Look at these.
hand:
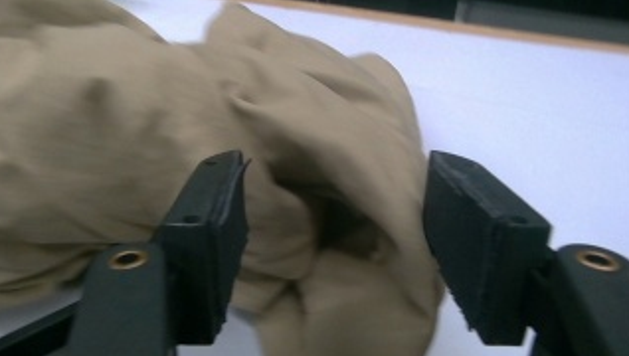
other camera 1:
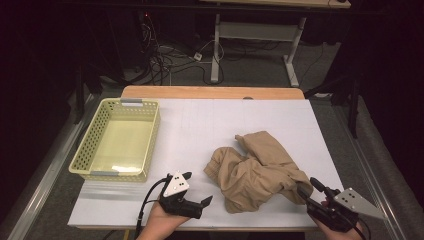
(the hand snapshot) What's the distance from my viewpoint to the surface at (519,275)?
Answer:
75 mm
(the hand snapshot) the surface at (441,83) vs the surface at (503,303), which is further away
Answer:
The surface at (441,83)
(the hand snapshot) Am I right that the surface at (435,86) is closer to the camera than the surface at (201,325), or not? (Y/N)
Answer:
N
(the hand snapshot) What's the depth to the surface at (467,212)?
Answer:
83 mm
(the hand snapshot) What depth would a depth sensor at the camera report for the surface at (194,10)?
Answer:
526 mm
